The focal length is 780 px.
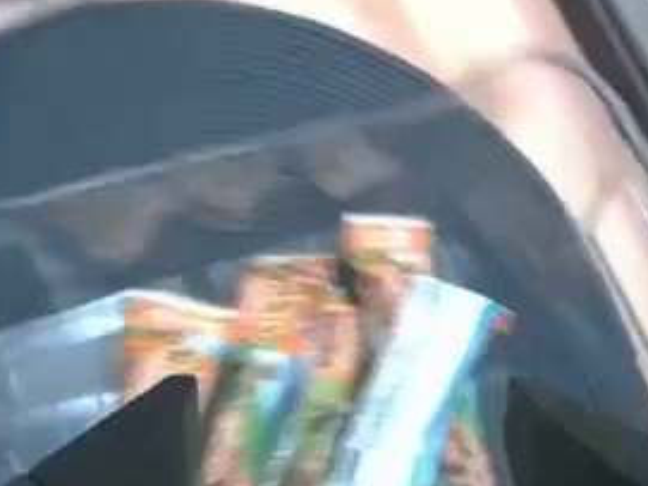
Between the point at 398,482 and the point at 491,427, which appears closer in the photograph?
the point at 398,482

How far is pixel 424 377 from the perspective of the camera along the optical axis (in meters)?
0.274

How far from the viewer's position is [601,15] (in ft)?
1.409

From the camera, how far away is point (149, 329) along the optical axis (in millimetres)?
265

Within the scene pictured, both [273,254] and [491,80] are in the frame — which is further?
[491,80]

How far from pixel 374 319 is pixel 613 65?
0.230 m

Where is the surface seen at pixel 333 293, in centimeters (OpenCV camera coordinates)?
(0.3, 1.9, 28.6)

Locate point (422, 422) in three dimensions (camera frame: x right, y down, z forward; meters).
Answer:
(0.034, 0.063, 0.271)

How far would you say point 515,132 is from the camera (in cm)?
38.9

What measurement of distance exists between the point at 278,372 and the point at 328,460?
3.4 centimetres

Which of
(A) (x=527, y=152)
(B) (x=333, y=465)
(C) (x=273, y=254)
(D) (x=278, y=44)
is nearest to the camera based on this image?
(B) (x=333, y=465)

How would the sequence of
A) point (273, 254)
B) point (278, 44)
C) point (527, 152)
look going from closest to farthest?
point (273, 254) < point (278, 44) < point (527, 152)

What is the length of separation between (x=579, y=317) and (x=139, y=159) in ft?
0.682

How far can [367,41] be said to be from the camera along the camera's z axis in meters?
0.374

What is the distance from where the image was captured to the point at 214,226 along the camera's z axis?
0.308 m

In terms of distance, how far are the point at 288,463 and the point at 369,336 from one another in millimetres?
56

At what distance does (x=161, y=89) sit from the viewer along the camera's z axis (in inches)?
12.69

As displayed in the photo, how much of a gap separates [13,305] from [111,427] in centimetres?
20.1

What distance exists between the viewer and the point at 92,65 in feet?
1.033

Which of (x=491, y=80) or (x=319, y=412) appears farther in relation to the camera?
(x=491, y=80)

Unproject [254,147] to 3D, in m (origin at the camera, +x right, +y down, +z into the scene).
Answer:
(-0.030, -0.040, 0.329)

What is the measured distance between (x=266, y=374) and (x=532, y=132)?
203mm

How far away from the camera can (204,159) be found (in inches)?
12.50
